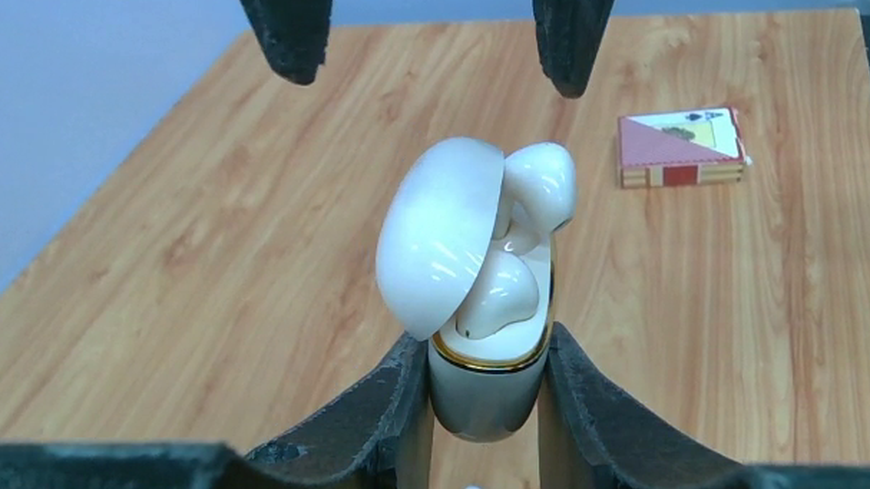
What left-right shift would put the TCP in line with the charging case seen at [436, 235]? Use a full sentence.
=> Relative to the jaws, the side-to-side position of the charging case is 0.3 inches to the left.
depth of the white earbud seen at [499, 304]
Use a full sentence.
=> The white earbud seen at [499, 304] appears at a camera distance of 4.1 inches.
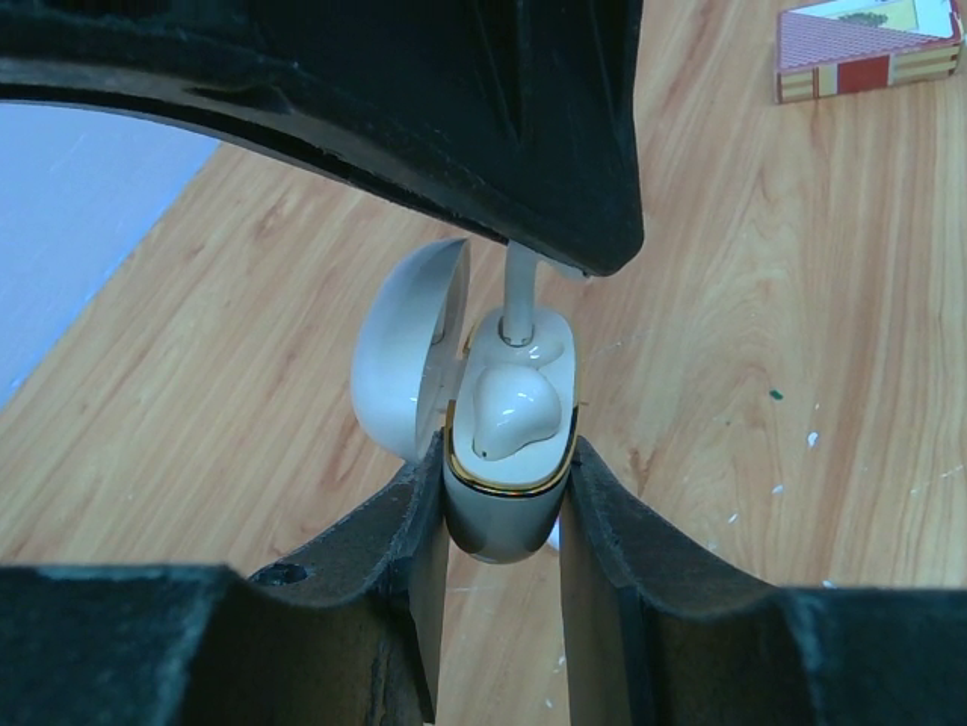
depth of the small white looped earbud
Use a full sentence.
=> The small white looped earbud appears at a camera distance of 4.2 inches.
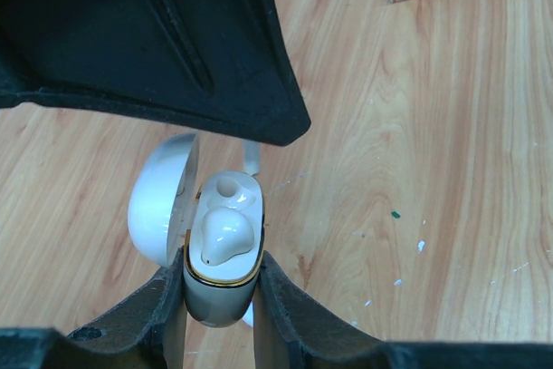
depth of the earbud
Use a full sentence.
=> The earbud appears at a camera distance of 4.2 inches.
